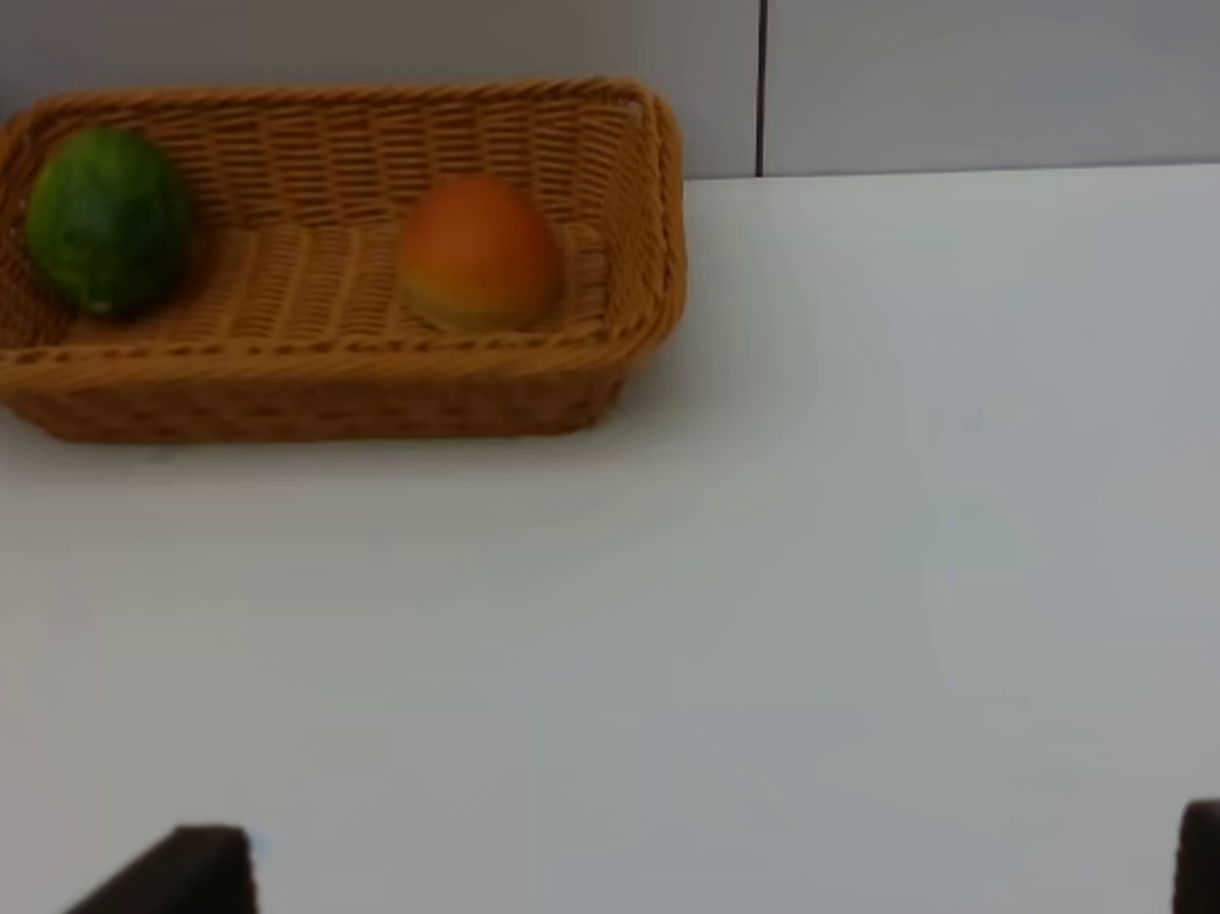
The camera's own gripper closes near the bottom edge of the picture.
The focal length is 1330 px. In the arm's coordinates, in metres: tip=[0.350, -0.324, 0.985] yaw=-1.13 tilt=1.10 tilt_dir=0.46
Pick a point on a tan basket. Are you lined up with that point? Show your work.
Tan basket: pixel (320, 389)
Spot straight below the gripper: below the picture
Gap right in the picture ≈ -0.145 m
Gap up in the picture ≈ 0.317 m
Picture right, in the arm's axes = (cos(yaw), sin(yaw)) = (cos(-1.13), sin(-1.13)) = (0.427, -0.904)
Picture up, in the arm's axes = (-sin(yaw), cos(yaw)) = (0.904, 0.427)
Move = gap right * picture right + gap up * picture up = -0.145 * (0.427, -0.904) + 0.317 * (0.904, 0.427) = (0.225, 0.266) m
Goal = tip + move = (0.350, -0.324) + (0.225, 0.266) = (0.575, -0.058) m
Length of the move = sqrt(0.225^2 + 0.266^2) = 0.348 m
Lined up (within 0.02 m)? 0.348 >= 0.02, so no
